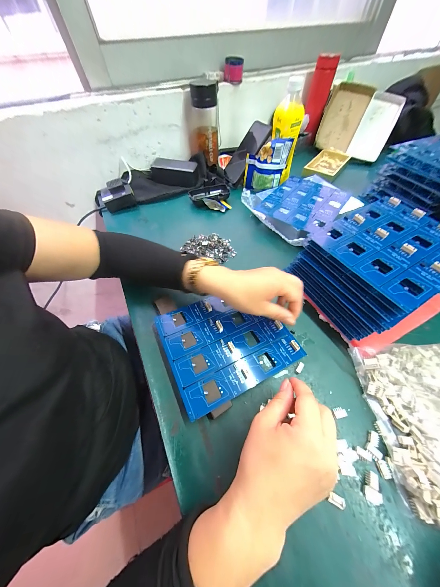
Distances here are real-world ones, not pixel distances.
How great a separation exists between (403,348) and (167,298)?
0.370 meters

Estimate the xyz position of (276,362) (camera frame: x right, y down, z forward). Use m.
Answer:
(0.084, 0.102, 0.288)

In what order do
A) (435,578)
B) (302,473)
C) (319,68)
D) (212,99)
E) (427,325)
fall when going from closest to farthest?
(302,473) → (435,578) → (427,325) → (212,99) → (319,68)

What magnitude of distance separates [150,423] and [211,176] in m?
0.650

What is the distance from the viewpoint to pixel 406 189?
0.476m

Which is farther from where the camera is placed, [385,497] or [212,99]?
[212,99]

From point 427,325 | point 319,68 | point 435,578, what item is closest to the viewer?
point 435,578

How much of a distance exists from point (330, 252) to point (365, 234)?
0.068 m

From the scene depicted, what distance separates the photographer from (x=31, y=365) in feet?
0.565

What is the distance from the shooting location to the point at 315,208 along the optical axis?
1.475 feet

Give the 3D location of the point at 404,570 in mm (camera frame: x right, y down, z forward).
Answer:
(173, 259, 183)

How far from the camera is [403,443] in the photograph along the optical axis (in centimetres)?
22.7

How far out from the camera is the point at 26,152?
0.497m

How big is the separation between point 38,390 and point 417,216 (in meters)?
0.538

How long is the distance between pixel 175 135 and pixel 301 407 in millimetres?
760

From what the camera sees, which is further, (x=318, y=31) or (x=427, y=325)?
(x=318, y=31)

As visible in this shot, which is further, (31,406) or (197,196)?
(197,196)

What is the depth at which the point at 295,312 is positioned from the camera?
0.894 feet

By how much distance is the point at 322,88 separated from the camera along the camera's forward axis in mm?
616

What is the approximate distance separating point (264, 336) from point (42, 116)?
2.304 feet

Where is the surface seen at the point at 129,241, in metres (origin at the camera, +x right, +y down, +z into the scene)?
(-0.153, -0.087, 0.330)

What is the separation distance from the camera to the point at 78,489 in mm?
220

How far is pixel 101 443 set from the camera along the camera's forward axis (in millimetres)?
270
